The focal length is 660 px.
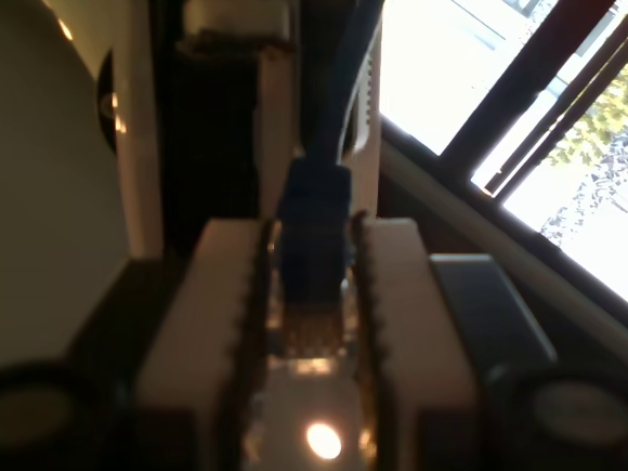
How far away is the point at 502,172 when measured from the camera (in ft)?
7.931

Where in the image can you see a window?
(584, 114)

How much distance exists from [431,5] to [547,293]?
115.3 centimetres

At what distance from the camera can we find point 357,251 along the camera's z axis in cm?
10.9

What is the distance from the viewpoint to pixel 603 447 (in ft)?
0.198

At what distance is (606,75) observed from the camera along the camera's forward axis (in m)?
2.512

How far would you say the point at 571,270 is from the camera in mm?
2502

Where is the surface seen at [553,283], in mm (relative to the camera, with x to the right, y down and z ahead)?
(880, 175, 2422)

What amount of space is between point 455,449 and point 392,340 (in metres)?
0.016

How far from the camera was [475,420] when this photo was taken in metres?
0.070

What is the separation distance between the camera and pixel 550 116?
2455 mm

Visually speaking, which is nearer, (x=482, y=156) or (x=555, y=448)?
(x=555, y=448)

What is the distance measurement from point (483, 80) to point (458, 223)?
55.5 cm

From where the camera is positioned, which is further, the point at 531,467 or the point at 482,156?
the point at 482,156

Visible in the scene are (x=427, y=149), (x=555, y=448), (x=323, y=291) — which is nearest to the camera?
(x=555, y=448)

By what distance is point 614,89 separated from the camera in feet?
8.478

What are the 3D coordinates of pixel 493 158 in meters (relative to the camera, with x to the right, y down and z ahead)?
(0.654, -0.280, 2.406)

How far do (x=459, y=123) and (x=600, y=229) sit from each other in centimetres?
76.4
